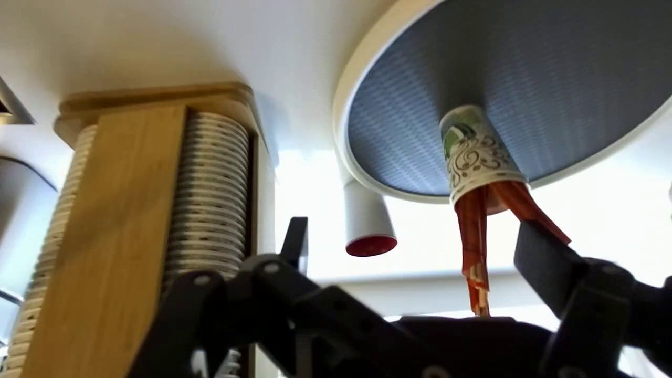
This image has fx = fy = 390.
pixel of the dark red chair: Not in view
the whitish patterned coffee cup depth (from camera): 433 mm
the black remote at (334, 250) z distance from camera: Not in view
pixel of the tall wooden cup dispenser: (105, 225)
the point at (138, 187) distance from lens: 362 mm
